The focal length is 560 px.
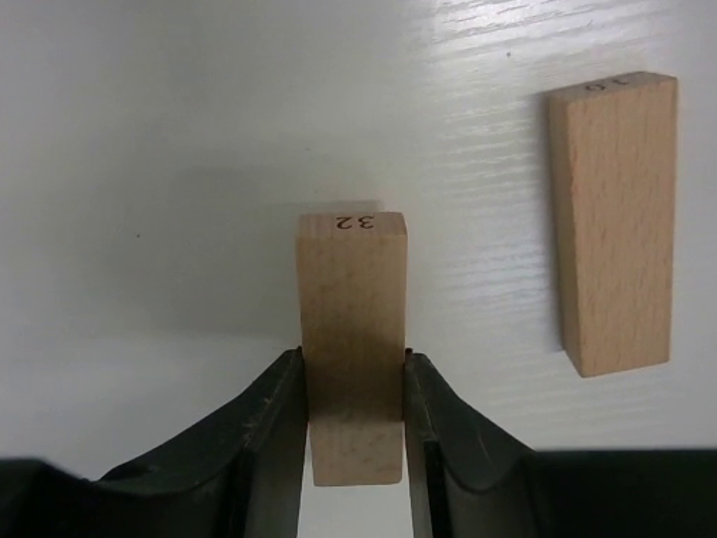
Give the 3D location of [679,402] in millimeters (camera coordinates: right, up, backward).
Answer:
(100, -42, -169)

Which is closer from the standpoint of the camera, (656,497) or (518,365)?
(656,497)

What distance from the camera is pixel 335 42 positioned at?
0.422ft

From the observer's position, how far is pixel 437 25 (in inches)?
4.99

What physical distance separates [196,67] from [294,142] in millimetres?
27

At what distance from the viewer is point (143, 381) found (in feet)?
0.551

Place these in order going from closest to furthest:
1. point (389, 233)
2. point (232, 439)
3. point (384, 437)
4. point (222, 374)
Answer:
point (232, 439) < point (389, 233) < point (384, 437) < point (222, 374)

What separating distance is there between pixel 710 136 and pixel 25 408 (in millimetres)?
207

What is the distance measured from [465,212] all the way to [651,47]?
0.186 ft

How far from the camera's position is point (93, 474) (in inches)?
7.22

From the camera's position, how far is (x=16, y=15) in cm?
12.7

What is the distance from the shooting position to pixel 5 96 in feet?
0.441

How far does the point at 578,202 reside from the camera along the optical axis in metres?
0.131

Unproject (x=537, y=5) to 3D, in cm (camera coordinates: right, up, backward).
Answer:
(4.0, 5.9, -12.5)

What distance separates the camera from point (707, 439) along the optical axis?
17.5 cm

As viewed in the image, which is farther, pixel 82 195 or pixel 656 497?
pixel 82 195

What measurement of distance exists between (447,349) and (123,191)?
97 millimetres

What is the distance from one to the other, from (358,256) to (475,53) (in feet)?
0.177

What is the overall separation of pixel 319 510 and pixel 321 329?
3.49 inches

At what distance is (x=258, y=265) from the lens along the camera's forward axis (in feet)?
0.498

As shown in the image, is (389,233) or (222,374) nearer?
(389,233)

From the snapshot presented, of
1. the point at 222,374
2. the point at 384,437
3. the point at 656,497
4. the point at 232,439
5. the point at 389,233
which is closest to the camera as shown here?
the point at 656,497

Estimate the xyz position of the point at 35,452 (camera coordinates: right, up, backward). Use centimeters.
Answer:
(-10.3, -5.9, -18.0)
